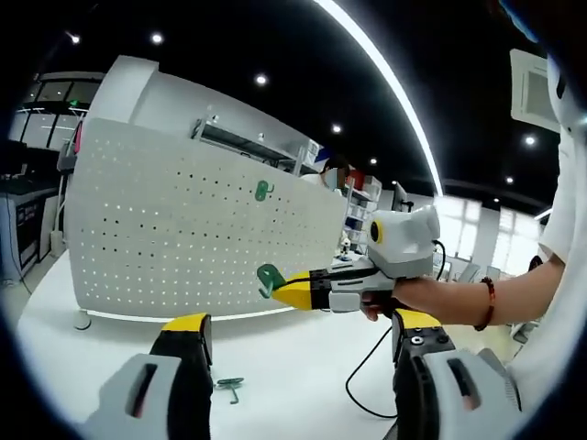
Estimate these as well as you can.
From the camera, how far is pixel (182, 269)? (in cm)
About 32.2 cm.

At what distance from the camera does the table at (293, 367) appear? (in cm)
About 30.2 cm.

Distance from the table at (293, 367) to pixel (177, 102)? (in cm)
About 304.1 cm.

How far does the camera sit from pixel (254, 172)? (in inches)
About 15.2 in.

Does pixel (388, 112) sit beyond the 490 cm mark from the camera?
No.

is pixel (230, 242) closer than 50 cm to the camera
Yes.

